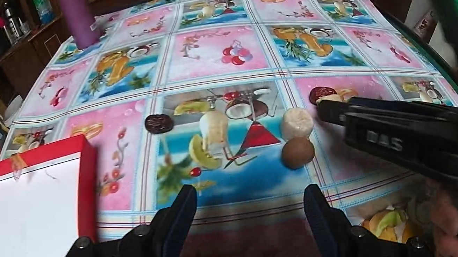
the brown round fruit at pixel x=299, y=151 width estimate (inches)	1.0
